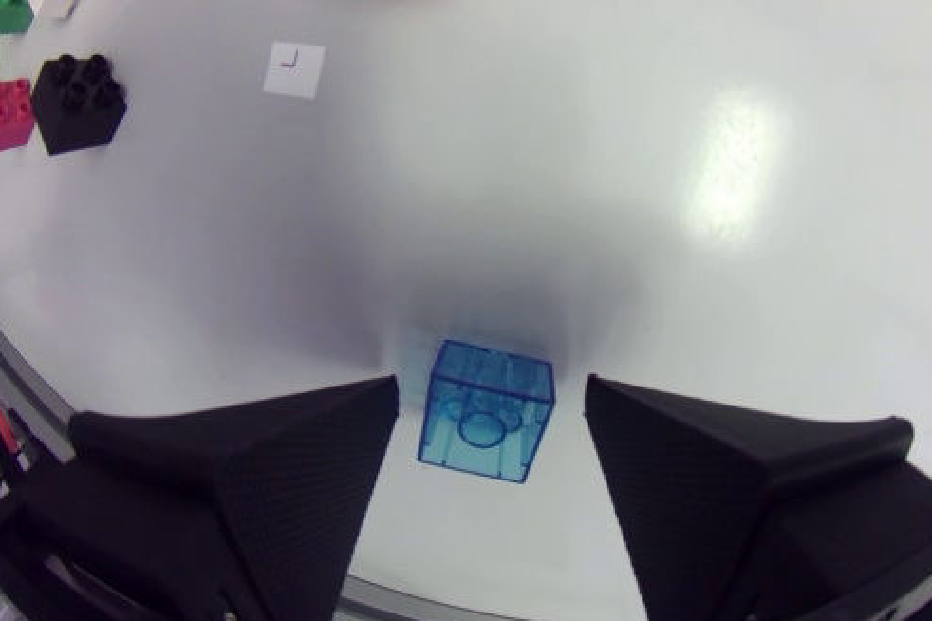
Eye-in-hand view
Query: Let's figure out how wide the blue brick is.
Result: 3.2 centimeters
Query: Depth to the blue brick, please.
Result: Roughly 10.7 centimeters from the viewpoint.
